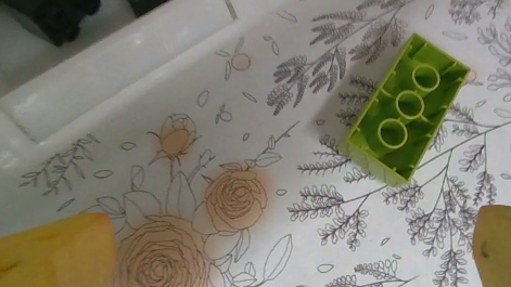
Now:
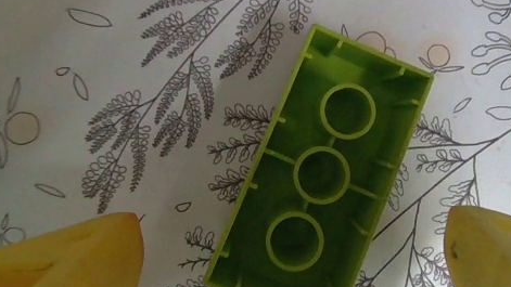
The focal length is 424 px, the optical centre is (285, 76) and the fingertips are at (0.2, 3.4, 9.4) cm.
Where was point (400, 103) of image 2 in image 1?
[450, 84]
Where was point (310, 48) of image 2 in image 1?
[412, 43]
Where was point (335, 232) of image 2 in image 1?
[412, 136]
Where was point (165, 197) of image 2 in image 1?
[311, 114]
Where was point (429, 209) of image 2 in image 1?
[457, 156]
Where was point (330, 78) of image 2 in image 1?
[418, 61]
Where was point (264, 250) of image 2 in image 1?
[376, 134]
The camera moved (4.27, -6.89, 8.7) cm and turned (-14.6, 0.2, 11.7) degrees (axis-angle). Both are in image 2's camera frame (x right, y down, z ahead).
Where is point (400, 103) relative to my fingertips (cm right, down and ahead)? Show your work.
Same point in image 1: (450, 84)
Lens distortion: small
Without the rotation = (450, 84) rotated by (14.6, -0.2, -11.7) degrees = (441, -61)
Disparity in y = -61 - 103 = -164 px
Pixels from centre = -61 - 76 = -137 px
Depth = (focal length × move down - pixels from centre × move ahead) / disparity = (424 × (-6.89) - (-137) × 8.7) / (-164) = (-2921.36 - (-1191.9)) / (-164) = -1729.46 / (-164) = 10.5 cm
Right of the camera = (x - centre x) × depth / focal length = (400 - 285) × 10.5 / 424 = 2.8 cm
Down from the camera = (y - centre y) × depth / focal length = (103 - 76) × 10.5 / 424 = 0.7 cm
Offset = (right, down, depth) - fingertips = (2.8, 0.7, 10.5) - (0.2, 3.4, 9.4) = (2.6, -2.7, 1.1) cm
Would the fingertips close on that exact spot? no
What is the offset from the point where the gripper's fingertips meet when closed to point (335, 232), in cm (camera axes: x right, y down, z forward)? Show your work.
Same point in image 1: (412, 136)
Lens distortion: small
Without the rotation = (412, 136) rotated by (14.6, -0.2, -11.7) degrees = (409, 1)
Disparity in y = 1 - 232 = -231 px
Pixels from centre = 1 - 76 = -75 px
Depth = (focal length × move down - pixels from centre × move ahead) / disparity = (424 × (-6.89) - (-75) × 8.7) / (-231) = (-2921.36 - (-652.5)) / (-231) = -2268.86 / (-231) = 9.8 cm
Right of the camera = (x - centre x) × depth / focal length = (335 - 285) × 9.8 / 424 = 1.2 cm
Down from the camera = (y - centre y) × depth / focal length = (232 - 76) × 9.8 / 424 = 3.6 cm
Offset = (right, down, depth) - fingertips = (1.2, 3.6, 9.8) - (0.2, 3.4, 9.4) = (1.0, 0.2, 0.4) cm
Would the fingertips close on that exact spot? yes
